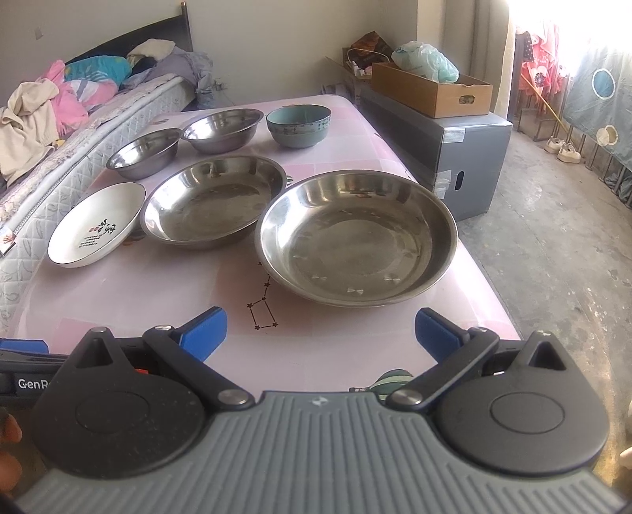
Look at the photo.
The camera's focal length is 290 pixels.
1. Where in the image do you see a cardboard tray, and how far from the camera (in cm)?
(x=431, y=89), 77.8 cm
2. What's the distance from my viewpoint to the point at (x=499, y=225) in cm? Tell me briefly.
Somewhere near 104.9 cm.
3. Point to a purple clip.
No purple clip in view, so I can't say.
4. Tell me the distance between the grey box near (x=454, y=158) and the point at (x=184, y=166). Give it in cm. Tell me briefly.
78.4 cm or so.
